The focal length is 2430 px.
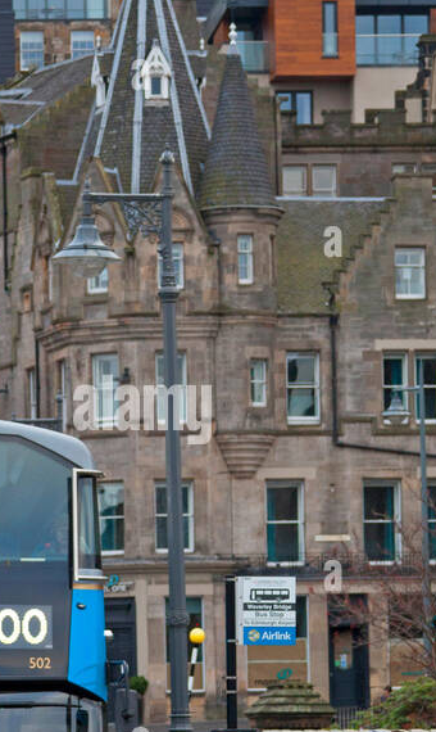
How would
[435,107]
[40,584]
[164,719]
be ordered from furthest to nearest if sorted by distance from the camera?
[435,107]
[164,719]
[40,584]

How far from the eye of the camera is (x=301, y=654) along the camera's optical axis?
60.9m

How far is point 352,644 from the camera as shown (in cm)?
6161

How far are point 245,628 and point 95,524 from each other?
819cm

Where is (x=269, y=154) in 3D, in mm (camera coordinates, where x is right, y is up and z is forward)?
(1452, 5913, 68642)

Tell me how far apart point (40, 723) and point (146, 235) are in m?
44.0

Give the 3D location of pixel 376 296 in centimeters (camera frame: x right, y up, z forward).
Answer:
(411, 181, 6342)

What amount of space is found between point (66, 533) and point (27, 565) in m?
0.38

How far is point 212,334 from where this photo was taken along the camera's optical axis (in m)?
61.8

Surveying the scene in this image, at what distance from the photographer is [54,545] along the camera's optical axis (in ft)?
58.7

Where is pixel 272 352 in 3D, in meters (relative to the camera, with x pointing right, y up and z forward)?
(1.40, 0.34, 62.58)

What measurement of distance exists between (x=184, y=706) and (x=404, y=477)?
33.4m

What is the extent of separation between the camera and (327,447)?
2457 inches

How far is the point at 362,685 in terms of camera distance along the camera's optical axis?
203 ft

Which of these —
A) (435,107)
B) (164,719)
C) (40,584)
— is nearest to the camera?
(40,584)

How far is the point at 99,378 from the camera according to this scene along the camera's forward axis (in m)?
61.7

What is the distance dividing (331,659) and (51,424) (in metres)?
40.6

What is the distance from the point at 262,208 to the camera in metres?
62.7

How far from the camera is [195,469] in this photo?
61456 mm

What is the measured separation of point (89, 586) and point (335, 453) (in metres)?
44.6

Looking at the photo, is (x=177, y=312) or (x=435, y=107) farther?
(x=435, y=107)

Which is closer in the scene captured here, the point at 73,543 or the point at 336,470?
the point at 73,543

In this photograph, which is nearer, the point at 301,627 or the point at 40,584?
the point at 40,584
